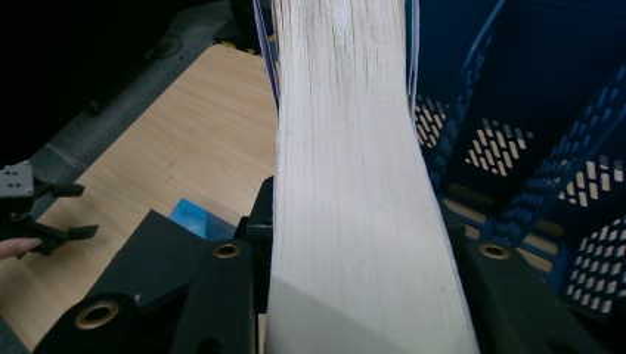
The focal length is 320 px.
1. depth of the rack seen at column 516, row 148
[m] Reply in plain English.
The scene depth at the rack seen at column 516, row 148 is 0.33 meters.
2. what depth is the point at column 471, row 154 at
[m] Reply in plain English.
The point at column 471, row 154 appears at a camera distance of 0.38 meters.
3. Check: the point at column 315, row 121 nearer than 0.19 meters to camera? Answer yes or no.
yes
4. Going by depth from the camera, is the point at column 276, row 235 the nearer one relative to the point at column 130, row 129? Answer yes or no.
yes
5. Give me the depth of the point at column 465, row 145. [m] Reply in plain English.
The photo places the point at column 465, row 145 at a depth of 0.37 meters.
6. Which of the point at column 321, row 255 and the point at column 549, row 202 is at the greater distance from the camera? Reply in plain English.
Given the point at column 321, row 255 and the point at column 549, row 202, the farther one from the lens is the point at column 549, row 202.
